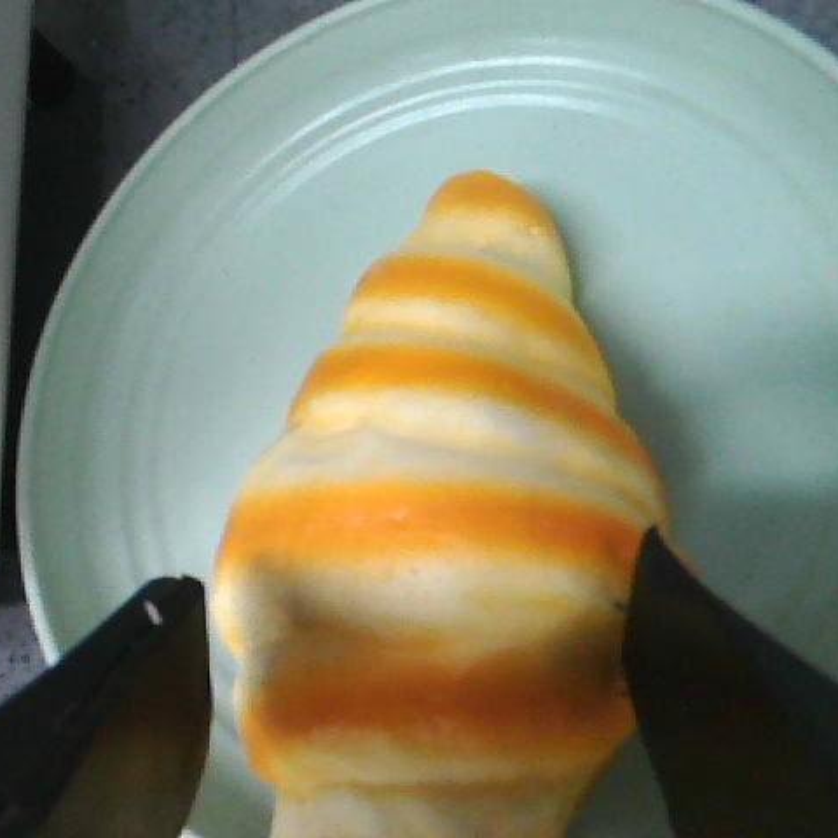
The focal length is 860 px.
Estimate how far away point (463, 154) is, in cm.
21.1
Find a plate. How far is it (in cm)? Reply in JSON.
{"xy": [758, 222], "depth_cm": 17.7}
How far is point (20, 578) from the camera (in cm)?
23.0
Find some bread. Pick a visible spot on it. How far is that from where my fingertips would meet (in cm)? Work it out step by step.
Where the fingertips would meet: pixel (416, 634), depth ≈ 11.7 cm
Bread: pixel (432, 536), depth ≈ 12.3 cm
Ahead = object depth − fingertip depth = 12.3 − 11.7 = 0.6 cm
Right of the fingertips ≈ 0.2 cm
Down from the fingertips ≈ -1.2 cm
Straight-line distance = √(ahead² + right² + down²) = √(0.6² + 0.2² + (-1.2)²) = 1.4 cm
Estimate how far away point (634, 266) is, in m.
0.190
